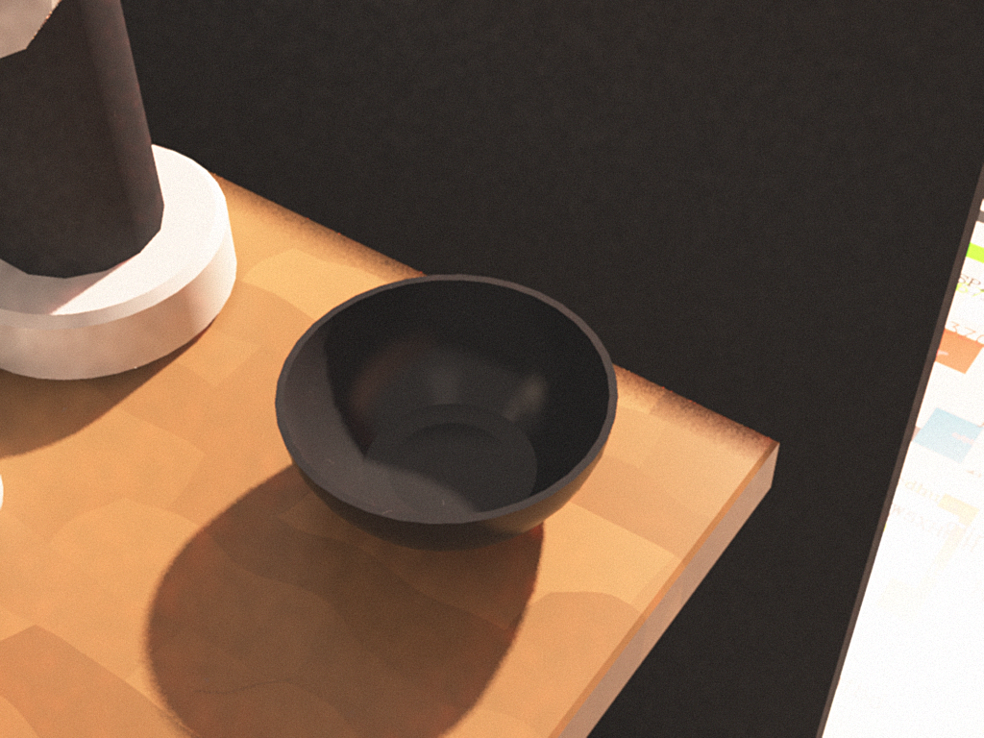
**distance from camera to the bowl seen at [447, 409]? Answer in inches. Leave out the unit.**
21.5

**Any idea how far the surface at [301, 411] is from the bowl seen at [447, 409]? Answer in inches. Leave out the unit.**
2.4

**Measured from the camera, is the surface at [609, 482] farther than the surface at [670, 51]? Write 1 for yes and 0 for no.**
0

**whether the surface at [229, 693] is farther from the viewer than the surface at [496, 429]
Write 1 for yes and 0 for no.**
0

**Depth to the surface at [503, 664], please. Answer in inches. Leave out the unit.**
18.6

